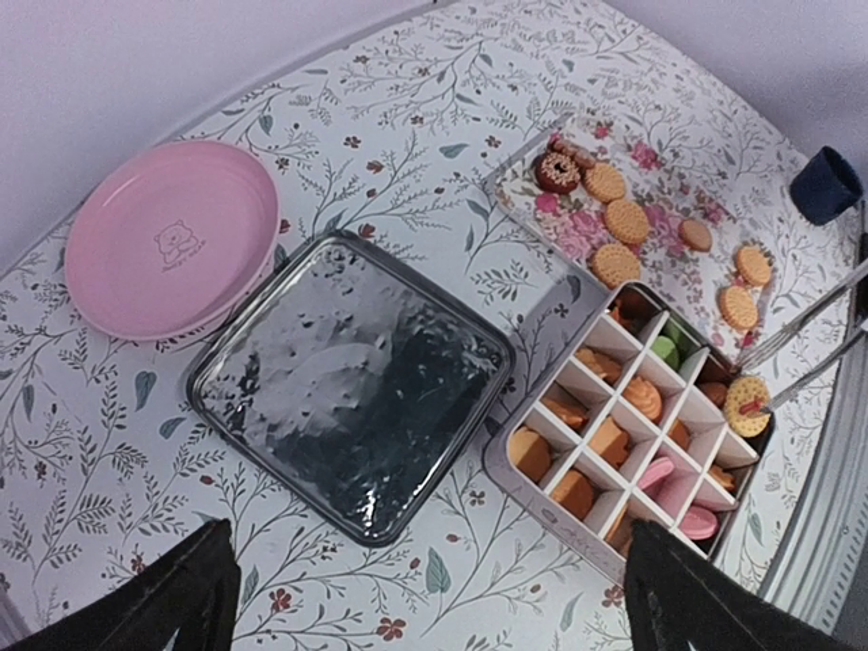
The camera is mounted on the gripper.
Hit the floral tray at (685, 277) from its right side, as seen in the image: would it move toward the picture's middle?

yes

Pushing the floral tray at (685, 277) rightward: does that bring it nearer the image centre?

no

